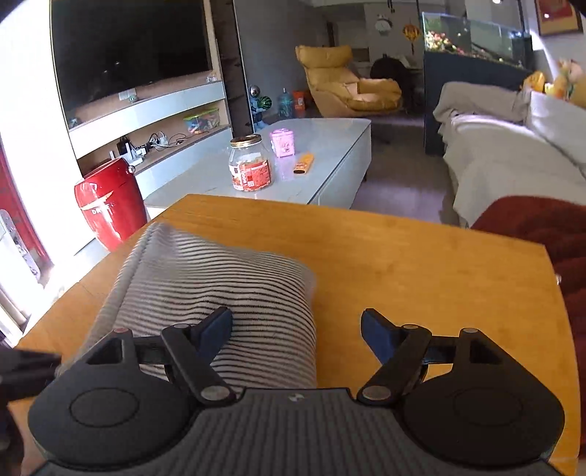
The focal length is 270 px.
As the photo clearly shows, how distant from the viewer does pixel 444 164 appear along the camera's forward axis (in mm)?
1782

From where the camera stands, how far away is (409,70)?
2.935 meters

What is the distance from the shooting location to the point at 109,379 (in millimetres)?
48

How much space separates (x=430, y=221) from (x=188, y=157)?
2.014 metres

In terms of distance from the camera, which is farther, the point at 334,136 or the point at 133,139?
the point at 133,139

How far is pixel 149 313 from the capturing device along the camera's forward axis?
0.137 metres

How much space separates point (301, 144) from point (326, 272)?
904 mm

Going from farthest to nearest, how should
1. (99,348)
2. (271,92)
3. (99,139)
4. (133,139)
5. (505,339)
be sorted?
1. (271,92)
2. (133,139)
3. (99,139)
4. (505,339)
5. (99,348)

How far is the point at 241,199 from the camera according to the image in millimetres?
428

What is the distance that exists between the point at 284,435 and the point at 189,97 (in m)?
2.674

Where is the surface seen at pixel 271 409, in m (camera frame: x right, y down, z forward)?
(-0.005, 0.033, 0.048)

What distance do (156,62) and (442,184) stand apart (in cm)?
242.5

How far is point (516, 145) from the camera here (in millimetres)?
808

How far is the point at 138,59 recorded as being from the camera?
1.534m

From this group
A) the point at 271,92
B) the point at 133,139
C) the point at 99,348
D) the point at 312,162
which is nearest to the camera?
the point at 99,348

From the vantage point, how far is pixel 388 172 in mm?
1747

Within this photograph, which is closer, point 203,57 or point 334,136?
point 334,136

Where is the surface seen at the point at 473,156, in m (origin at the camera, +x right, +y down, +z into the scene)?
(0.656, -0.342, 0.820)

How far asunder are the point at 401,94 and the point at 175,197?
2.111 meters

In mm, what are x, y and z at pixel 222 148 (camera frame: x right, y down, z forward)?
(-750, -1021, 2569)

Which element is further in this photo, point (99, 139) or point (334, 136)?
point (99, 139)

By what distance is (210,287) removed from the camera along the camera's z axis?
0.152 metres

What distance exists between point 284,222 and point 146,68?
2.287m
